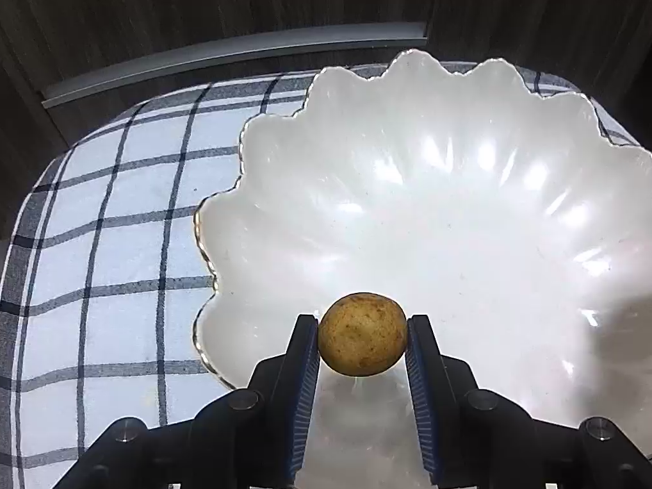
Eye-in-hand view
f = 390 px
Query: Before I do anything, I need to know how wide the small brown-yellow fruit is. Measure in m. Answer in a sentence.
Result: I'd say 0.026 meters.
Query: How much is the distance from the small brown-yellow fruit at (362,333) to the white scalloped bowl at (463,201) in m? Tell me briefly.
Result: Looks like 0.180 meters.
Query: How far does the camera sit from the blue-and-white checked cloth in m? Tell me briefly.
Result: 0.241 meters or so.
